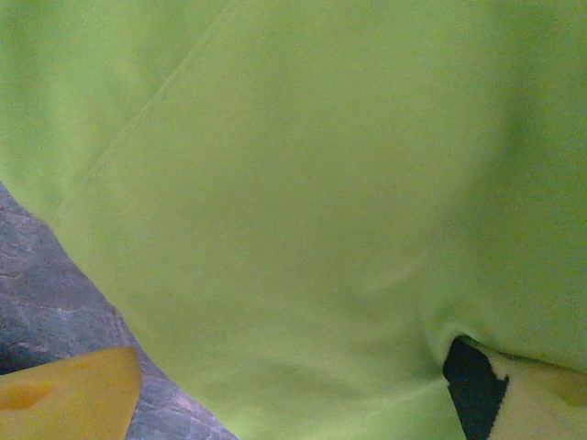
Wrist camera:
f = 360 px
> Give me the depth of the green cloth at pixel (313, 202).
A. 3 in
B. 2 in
A. 3 in
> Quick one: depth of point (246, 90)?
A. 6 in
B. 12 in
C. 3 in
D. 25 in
C. 3 in
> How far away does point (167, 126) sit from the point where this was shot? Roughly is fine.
3 in
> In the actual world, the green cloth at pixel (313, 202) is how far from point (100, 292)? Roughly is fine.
3 in
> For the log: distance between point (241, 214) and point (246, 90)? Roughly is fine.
1 in
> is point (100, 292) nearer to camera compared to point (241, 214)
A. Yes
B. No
B. No
